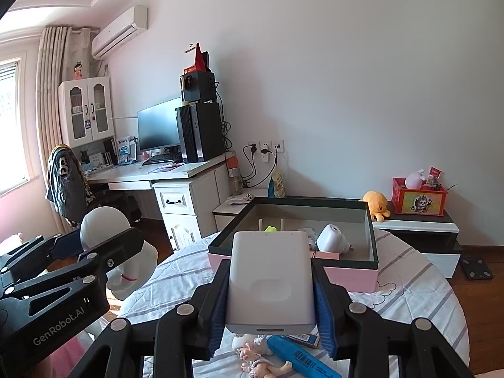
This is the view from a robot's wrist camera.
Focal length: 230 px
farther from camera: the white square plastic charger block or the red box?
red box
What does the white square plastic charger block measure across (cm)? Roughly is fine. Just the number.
4
